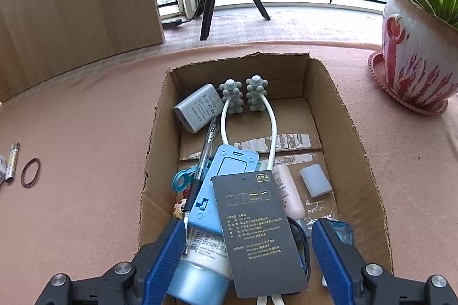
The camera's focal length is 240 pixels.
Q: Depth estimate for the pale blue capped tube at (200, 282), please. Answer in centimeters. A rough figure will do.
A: Its depth is about 15 cm.
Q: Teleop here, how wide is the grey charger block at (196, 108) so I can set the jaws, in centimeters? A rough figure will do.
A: 5 cm wide.
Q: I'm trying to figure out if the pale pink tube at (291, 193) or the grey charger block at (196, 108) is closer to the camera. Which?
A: The pale pink tube sits closer.
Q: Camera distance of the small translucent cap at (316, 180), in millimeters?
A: Depth: 217 mm.
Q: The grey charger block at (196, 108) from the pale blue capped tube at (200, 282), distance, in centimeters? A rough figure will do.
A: About 17 cm.
